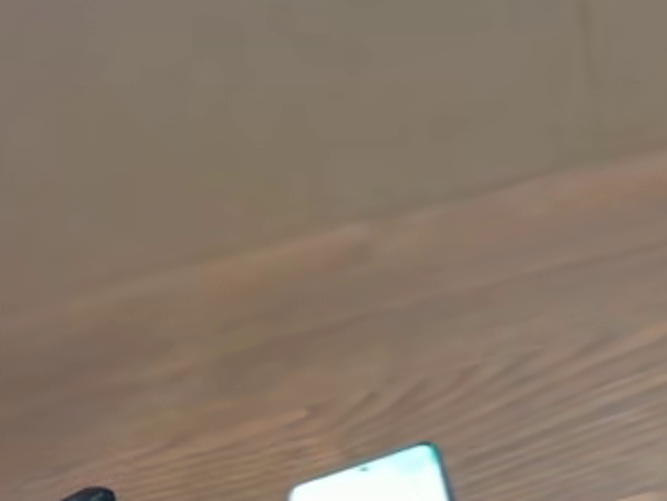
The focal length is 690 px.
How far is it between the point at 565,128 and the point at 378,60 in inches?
6.78

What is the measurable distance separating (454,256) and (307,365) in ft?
0.475

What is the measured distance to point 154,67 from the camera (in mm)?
604

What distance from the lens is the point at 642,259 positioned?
0.435 meters

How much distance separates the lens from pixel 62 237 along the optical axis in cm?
67.6

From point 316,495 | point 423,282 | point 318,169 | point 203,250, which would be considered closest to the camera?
point 316,495

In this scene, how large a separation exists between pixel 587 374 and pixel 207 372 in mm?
257

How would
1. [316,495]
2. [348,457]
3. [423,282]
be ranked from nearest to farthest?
[316,495]
[348,457]
[423,282]

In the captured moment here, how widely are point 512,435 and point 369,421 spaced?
85mm

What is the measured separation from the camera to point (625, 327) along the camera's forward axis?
380 millimetres

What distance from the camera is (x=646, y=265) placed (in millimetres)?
428

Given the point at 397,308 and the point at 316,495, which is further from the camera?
the point at 397,308

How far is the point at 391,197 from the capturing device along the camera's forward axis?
0.631 meters

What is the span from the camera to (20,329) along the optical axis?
663 millimetres

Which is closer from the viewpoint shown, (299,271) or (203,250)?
(299,271)

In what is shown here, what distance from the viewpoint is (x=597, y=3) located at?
1.789 ft

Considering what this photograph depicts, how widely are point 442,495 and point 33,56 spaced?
49.2 centimetres

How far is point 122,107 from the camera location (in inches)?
24.43

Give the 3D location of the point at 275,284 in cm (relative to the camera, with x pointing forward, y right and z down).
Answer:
(58.0, -4.4, 2.8)

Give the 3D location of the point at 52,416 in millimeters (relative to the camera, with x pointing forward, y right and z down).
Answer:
(506, -186, 113)

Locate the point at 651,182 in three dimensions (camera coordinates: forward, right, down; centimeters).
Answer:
(52.8, 25.6, -5.6)

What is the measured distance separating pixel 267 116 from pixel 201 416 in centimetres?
27.4

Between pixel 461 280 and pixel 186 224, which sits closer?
pixel 461 280
